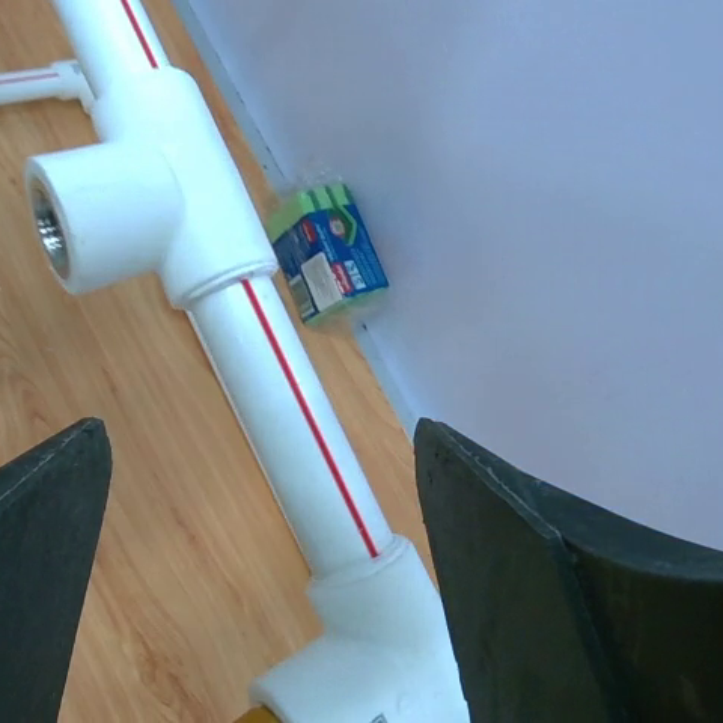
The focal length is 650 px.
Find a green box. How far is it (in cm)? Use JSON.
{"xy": [327, 249], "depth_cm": 61.6}
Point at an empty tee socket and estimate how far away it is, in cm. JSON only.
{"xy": [101, 211], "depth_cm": 16.2}
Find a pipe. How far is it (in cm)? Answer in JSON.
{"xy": [283, 407], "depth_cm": 17.3}
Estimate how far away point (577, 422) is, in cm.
56.1
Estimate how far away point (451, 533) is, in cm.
12.4
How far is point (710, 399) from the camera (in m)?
0.469
